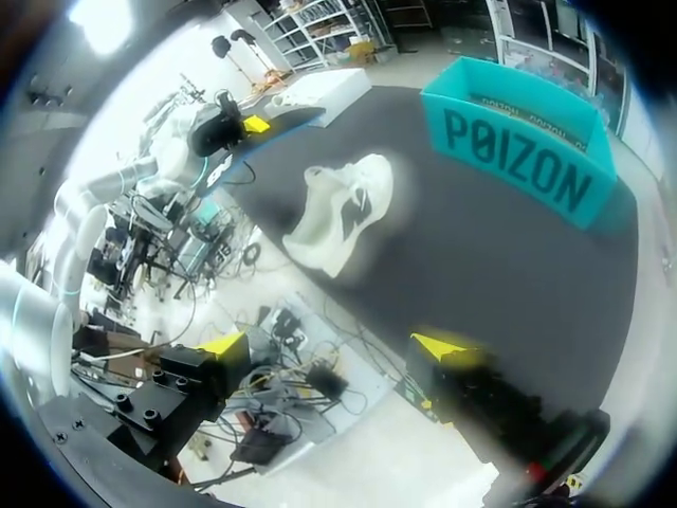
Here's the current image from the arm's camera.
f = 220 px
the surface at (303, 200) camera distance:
56.3cm
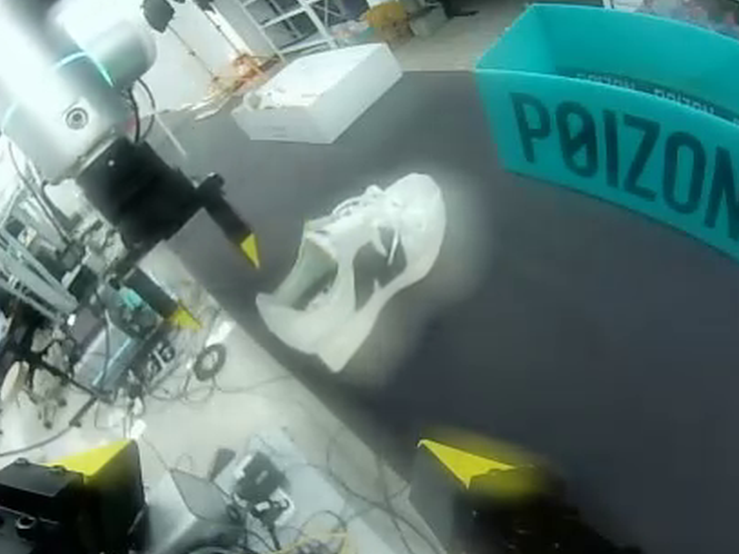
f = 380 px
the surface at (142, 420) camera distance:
160.6cm
